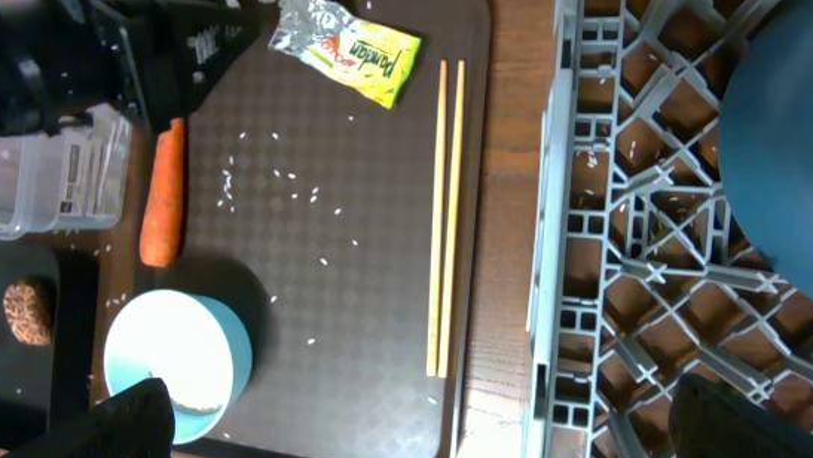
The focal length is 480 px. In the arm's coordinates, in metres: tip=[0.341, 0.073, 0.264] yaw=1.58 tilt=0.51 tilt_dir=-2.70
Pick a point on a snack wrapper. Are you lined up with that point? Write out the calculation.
Snack wrapper: at (355, 49)
Where the gripper would land: (511, 297)
Offset right in the picture ≈ -0.119 m
Offset up in the picture ≈ 0.194 m
Picture right, in the arm's axes = (cos(yaw), sin(yaw)) = (cos(1.58), sin(1.58)) = (-0.009, 1.000)
Picture up, in the arm's axes = (-sin(yaw), cos(yaw)) = (-1.000, -0.009)
Move = offset right · picture right + offset up · picture up = -0.119 · (-0.009, 1.000) + 0.194 · (-1.000, -0.009) = (-0.193, -0.121) m
Goal = tip + move = (0.341, 0.073) + (-0.193, -0.121) = (0.148, -0.048) m
Distance to move = √((-0.193)² + (-0.121)²) = 0.228 m
Lined up (within 0.02 m)? 0.228 ≥ 0.02, so no
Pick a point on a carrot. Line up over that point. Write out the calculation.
Carrot: at (167, 191)
Where the gripper would land: (511, 297)
Offset right in the picture ≈ -0.284 m
Offset up in the picture ≈ 0.085 m
Picture right, in the arm's axes = (cos(yaw), sin(yaw)) = (cos(1.58), sin(1.58)) = (-0.009, 1.000)
Picture up, in the arm's axes = (-sin(yaw), cos(yaw)) = (-1.000, -0.009)
Move = offset right · picture right + offset up · picture up = -0.284 · (-0.009, 1.000) + 0.085 · (-1.000, -0.009) = (-0.082, -0.285) m
Goal = tip + move = (0.341, 0.073) + (-0.082, -0.285) = (0.259, -0.212) m
Distance to move = √((-0.082)² + (-0.285)²) = 0.297 m
Already lined up (within 0.02 m)? 0.297 ≥ 0.02, so no
